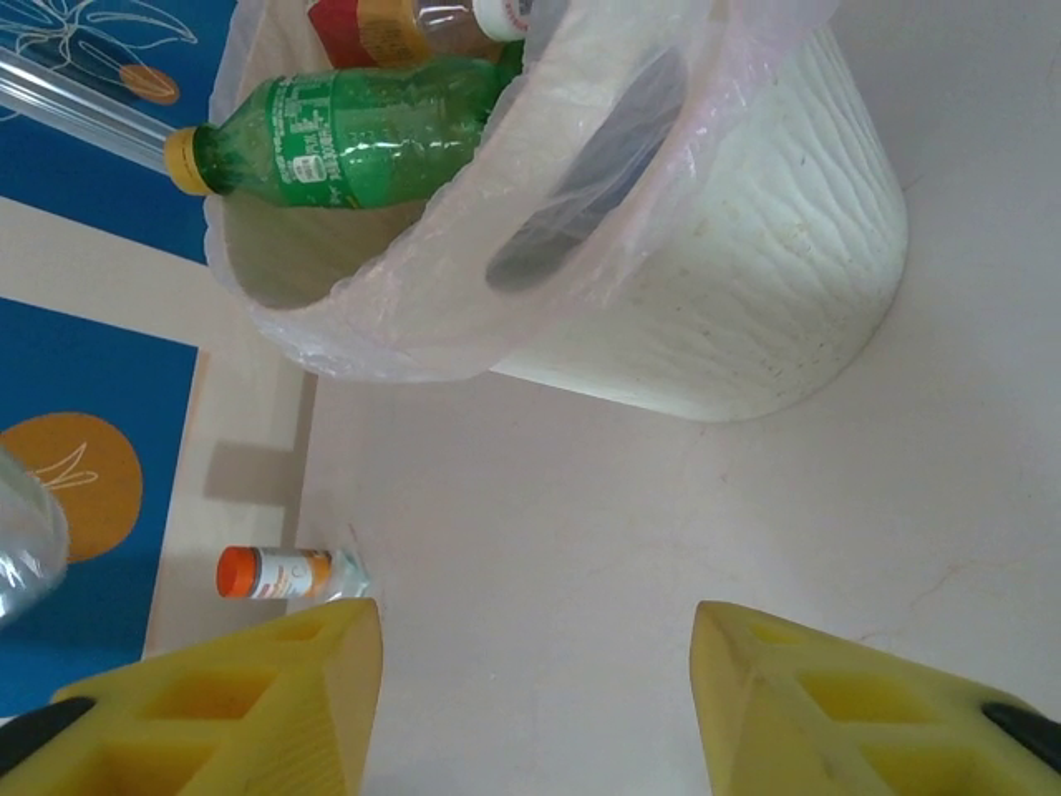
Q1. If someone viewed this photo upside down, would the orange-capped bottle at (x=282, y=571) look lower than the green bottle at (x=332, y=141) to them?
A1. no

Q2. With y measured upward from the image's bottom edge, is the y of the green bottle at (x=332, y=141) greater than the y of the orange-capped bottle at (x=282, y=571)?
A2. yes

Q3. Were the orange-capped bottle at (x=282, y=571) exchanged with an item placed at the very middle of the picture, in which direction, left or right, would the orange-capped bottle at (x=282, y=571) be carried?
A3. right

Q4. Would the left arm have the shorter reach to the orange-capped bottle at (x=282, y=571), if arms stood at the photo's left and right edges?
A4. yes

